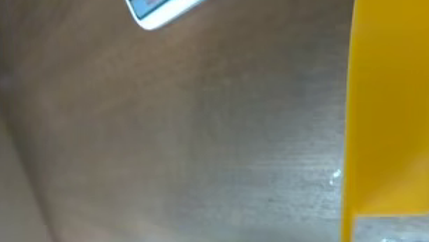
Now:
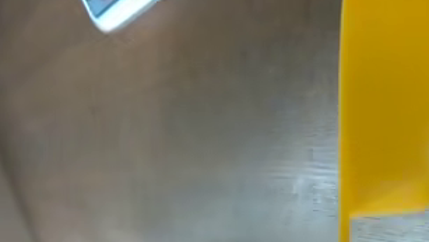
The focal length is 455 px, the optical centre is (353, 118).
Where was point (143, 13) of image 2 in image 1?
[186, 14]
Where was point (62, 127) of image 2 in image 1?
[90, 124]
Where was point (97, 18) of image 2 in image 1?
[140, 20]
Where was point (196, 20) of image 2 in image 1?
[239, 21]
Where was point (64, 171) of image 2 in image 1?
[90, 166]
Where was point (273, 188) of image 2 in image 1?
[309, 179]
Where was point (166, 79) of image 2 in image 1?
[205, 76]
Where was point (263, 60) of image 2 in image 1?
[306, 60]
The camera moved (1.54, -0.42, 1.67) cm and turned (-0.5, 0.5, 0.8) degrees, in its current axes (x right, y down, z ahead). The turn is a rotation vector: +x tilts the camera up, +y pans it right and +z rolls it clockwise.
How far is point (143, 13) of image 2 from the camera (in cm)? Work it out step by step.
Same point in image 1: (186, 14)
Lens distortion: small
Corrected for the turn = (186, 14) rotated by (0.5, -0.5, -0.8) degrees = (180, 12)
Parallax in x = 180 - 143 = 37 px
Pixels from centre = 180 - 353 = -173 px
Depth = (focal length · move right - pixels from centre · move ahead) / parallax = (455 · 1.54 - (-173) · 1.67) / 37 = (700.7 - (-288.91)) / 37 = 989.61 / 37 = 26.7 cm
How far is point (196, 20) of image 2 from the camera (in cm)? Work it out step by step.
Same point in image 1: (239, 21)
Lens distortion: small
Corrected for the turn = (239, 21) rotated by (0.5, -0.5, -0.8) degrees = (233, 18)
Parallax in x = 233 - 196 = 37 px
Pixels from centre = 233 - 353 = -120 px
Depth = (focal length · move right - pixels from centre · move ahead) / parallax = (455 · 1.54 - (-120) · 1.67) / 37 = (700.7 - (-200.4)) / 37 = 901.1 / 37 = 24.4 cm
